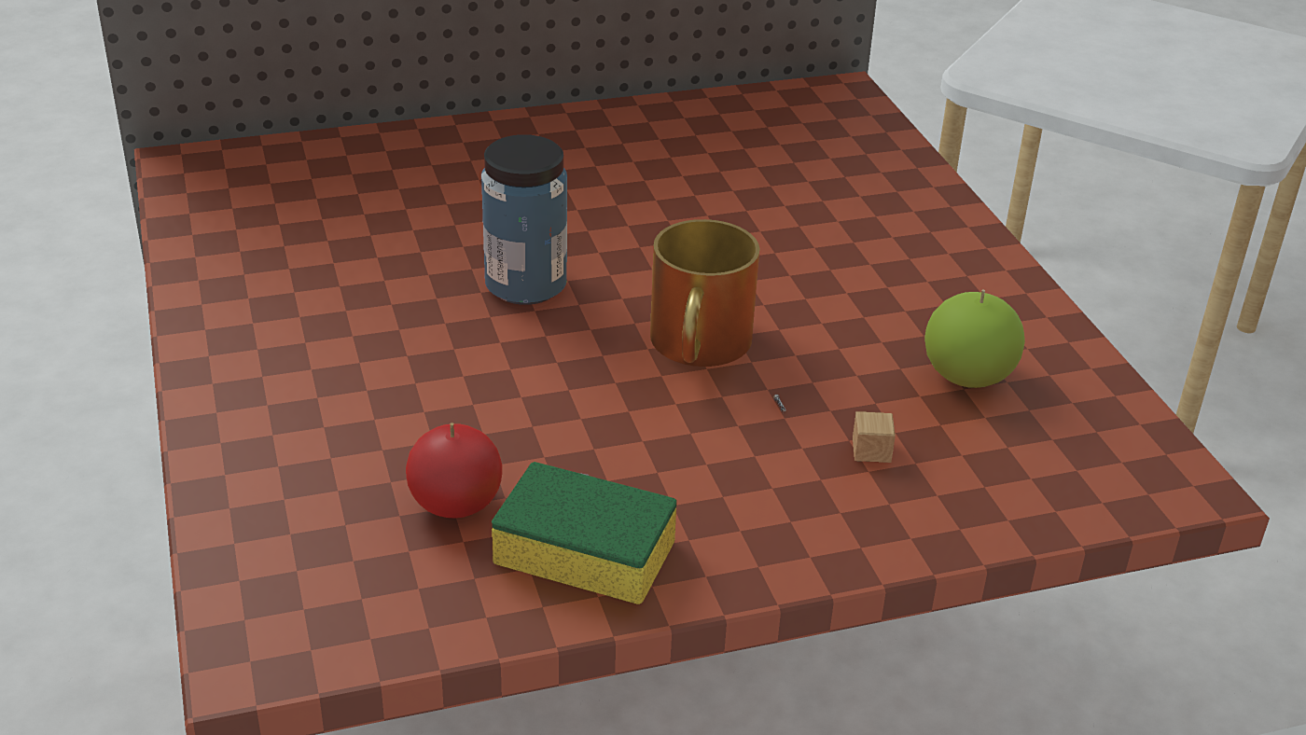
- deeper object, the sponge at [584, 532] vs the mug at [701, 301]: The mug
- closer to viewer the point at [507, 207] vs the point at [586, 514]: The point at [586, 514]
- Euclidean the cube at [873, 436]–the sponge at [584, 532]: 232 millimeters
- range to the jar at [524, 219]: 1229 millimeters
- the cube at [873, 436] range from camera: 1122 millimeters
